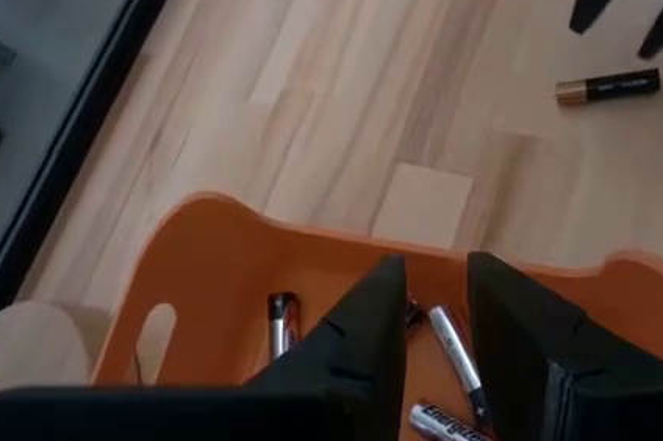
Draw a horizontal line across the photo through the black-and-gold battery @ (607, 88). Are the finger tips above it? no
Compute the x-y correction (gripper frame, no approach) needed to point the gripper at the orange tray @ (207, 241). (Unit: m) left by 0.085 m, down by 0.039 m
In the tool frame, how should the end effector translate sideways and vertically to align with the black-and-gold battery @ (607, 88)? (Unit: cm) right by 8.9 cm, up by 2.1 cm
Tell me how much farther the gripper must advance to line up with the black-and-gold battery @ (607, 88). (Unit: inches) 5.1 in
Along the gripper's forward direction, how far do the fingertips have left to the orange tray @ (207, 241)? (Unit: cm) 9.7 cm
